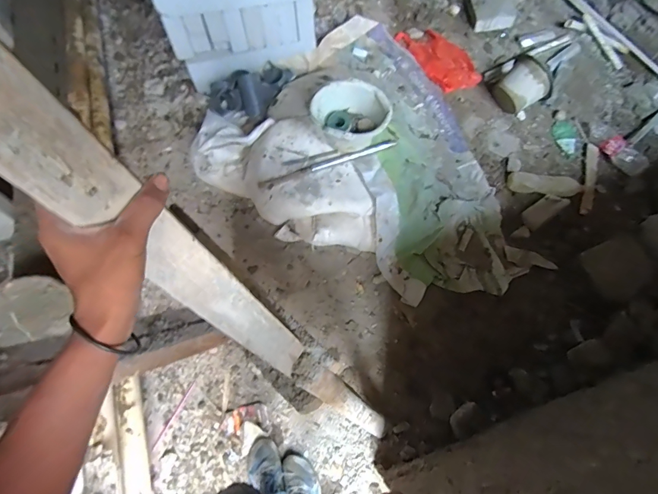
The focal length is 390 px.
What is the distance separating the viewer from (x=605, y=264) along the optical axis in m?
1.354

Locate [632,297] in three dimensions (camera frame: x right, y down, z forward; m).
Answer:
(1.035, 0.173, 1.316)

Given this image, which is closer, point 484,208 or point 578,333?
point 578,333

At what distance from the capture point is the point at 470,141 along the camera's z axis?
1717mm

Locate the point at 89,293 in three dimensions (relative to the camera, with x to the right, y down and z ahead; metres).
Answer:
(-0.180, 0.035, 0.291)

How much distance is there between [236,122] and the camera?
1702 millimetres

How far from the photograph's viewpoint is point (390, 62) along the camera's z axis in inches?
74.12

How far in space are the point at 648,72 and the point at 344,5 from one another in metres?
1.508

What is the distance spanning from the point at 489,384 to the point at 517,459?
0.465 metres

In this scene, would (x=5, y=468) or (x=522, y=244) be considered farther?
(x=522, y=244)

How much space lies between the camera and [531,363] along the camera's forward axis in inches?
50.43

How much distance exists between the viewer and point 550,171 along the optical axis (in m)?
1.676

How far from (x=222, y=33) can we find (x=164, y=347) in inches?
56.96

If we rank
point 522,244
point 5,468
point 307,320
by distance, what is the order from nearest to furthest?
1. point 5,468
2. point 307,320
3. point 522,244

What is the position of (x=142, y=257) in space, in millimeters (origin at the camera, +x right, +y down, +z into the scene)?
(-149, 8, 307)

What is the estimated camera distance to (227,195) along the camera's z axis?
1657mm

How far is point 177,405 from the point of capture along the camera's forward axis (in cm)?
131.2

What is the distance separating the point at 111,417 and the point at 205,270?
1031 mm

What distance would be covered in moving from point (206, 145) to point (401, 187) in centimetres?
78.5

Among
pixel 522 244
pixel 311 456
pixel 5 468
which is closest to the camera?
pixel 5 468

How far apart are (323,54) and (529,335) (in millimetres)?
1520

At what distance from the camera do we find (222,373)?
135.7 cm
